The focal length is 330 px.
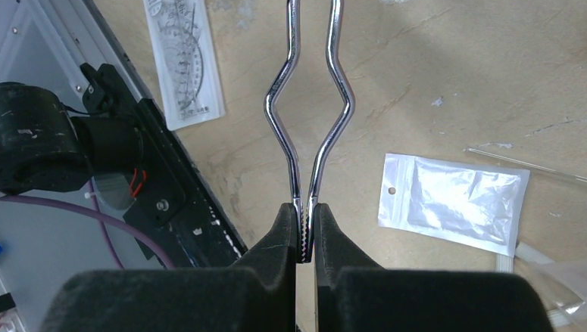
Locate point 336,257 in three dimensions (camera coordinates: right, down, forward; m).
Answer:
(0.011, 0.024, 0.084)

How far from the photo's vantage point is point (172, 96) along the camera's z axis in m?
0.363

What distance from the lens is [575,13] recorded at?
19.2 centimetres

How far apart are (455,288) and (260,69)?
11.67 inches

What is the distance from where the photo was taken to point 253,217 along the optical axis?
12.98 inches

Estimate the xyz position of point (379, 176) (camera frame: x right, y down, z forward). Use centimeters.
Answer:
(7.0, 0.9, 26.2)

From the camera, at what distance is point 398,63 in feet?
0.808

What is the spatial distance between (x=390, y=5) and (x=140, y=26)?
279 millimetres

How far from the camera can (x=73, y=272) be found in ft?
1.643

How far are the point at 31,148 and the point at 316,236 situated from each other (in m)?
0.273

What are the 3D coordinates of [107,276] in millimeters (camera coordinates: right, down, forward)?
(-20, 12, 35)

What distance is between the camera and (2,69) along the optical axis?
0.535 meters

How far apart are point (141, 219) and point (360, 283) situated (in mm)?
419

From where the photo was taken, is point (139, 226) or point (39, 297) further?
point (39, 297)

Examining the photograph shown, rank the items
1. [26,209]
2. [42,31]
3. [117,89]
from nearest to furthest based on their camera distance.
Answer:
1. [117,89]
2. [42,31]
3. [26,209]

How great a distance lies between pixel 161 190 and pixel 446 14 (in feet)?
1.057

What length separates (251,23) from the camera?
1.008 feet

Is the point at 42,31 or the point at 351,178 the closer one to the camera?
the point at 351,178

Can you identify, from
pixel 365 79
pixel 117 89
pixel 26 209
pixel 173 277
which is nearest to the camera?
pixel 173 277

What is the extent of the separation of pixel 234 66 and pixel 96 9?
0.229 m

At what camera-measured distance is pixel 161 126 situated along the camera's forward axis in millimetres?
373

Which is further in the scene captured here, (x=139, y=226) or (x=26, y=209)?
(x=26, y=209)

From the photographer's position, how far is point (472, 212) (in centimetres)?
22.6
